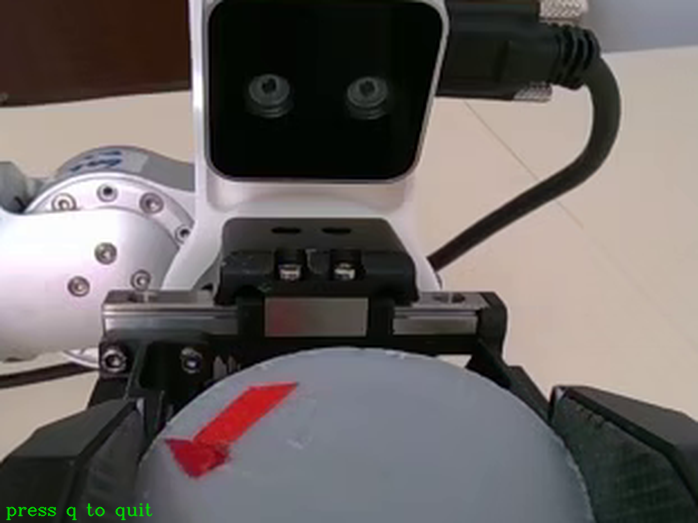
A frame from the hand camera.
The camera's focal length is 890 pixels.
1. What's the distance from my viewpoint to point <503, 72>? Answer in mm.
Somewhere near 178 millimetres.
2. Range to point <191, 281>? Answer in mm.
Approximately 203 millimetres.
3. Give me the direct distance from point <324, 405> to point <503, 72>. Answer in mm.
That's roughly 101 millimetres.
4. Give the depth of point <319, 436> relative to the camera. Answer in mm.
Maybe 94 millimetres.
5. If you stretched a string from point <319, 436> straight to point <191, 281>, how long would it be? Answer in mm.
About 115 millimetres, straight-line.
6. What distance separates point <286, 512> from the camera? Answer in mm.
Close to 85 millimetres.
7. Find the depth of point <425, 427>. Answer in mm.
Roughly 96 millimetres.
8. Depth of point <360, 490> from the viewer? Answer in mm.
It's 88 millimetres away.
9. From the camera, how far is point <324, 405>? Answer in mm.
Somewhere near 98 millimetres.
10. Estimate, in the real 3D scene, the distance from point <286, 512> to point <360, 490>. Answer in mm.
roughly 8 millimetres
